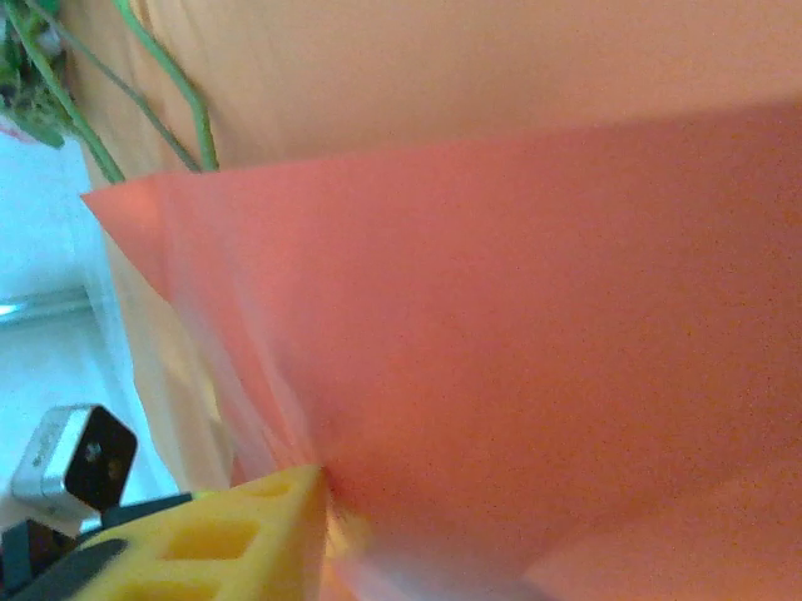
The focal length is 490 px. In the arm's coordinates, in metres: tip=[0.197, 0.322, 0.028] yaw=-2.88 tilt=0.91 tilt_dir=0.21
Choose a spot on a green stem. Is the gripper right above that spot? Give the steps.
Green stem: pixel (196, 100)
Spot straight below the gripper: (470, 457)
Error right in the picture: about -0.138 m
Error up in the picture: about 0.070 m
Picture right, in the arm's axes = (cos(yaw), sin(yaw)) = (cos(-2.88), sin(-2.88)) = (-0.966, -0.259)
Picture up, in the arm's axes = (-sin(yaw), cos(yaw)) = (0.259, -0.966)
Move = error right * picture right + error up * picture up = -0.138 * (-0.966, -0.259) + 0.070 * (0.259, -0.966) = (0.151, -0.032) m
New position = tip + move = (0.197, 0.322) + (0.151, -0.032) = (0.348, 0.290) m
Distance to move = sqrt(0.151^2 + (-0.032)^2) = 0.154 m
Lined up (within 0.02 m)? 0.154 >= 0.02, so no
